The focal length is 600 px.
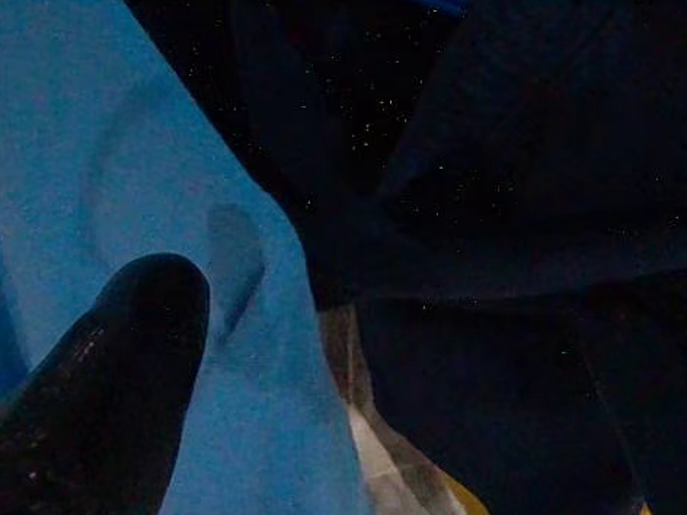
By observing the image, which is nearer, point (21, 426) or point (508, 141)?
point (21, 426)

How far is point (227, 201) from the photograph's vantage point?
13.5cm

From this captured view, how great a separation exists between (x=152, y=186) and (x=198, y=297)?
0.05 m

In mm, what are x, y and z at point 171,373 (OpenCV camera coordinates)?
(-24, 16, 85)

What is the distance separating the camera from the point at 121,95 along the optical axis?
13.3cm

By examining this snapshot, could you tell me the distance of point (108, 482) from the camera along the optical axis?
0.07 meters

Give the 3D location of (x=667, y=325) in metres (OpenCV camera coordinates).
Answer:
(0.044, 0.009, 0.080)

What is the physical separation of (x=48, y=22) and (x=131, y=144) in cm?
3.1

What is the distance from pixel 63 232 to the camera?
0.15 meters

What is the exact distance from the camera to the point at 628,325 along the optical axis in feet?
0.28

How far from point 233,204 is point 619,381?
0.09 meters

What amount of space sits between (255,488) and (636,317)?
0.373 feet

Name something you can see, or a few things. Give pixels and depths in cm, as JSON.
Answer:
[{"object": "light blue garment", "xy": [47, 160], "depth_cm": 14.5}]

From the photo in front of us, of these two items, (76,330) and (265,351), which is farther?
(265,351)

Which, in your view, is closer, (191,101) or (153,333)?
(153,333)

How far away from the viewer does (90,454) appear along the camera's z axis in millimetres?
62

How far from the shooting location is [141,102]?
0.13 metres

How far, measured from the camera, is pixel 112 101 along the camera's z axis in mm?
134
